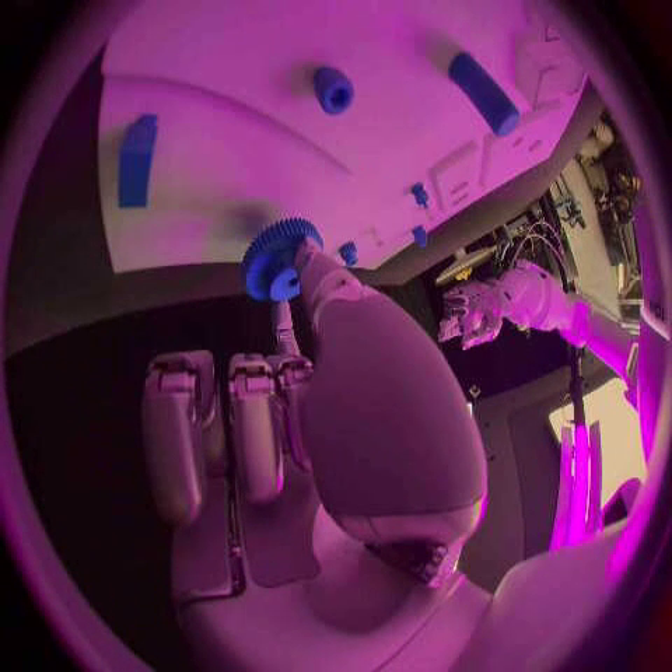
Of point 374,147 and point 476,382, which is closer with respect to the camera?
point 374,147

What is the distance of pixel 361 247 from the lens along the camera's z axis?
245 millimetres

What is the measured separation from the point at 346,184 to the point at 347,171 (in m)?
0.013

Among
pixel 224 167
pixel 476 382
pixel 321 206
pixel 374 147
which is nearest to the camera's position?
pixel 224 167

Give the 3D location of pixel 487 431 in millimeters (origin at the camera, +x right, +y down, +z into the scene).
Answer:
(1819, 890, 1639)

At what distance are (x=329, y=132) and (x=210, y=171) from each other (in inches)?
2.51

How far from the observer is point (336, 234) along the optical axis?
0.190 metres

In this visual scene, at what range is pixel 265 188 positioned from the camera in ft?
0.325

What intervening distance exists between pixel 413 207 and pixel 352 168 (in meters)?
0.125

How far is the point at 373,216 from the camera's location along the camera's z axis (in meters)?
0.183

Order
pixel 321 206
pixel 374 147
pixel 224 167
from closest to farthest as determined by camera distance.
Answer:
pixel 224 167, pixel 374 147, pixel 321 206

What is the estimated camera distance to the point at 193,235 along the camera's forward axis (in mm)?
100

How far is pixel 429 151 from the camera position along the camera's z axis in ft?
0.372

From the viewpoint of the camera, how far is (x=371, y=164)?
0.366 feet

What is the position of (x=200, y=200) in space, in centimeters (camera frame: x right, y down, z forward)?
(-7.4, -6.2, 8.1)

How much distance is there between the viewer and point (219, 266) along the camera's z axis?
0.497 ft

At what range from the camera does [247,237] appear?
0.432 feet

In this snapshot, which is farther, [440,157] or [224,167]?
[440,157]

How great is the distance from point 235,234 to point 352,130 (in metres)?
0.098

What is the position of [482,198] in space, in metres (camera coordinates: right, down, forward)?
(0.247, -0.181, 0.217)

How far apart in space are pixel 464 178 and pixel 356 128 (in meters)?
0.154

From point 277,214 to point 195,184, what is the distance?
64 mm
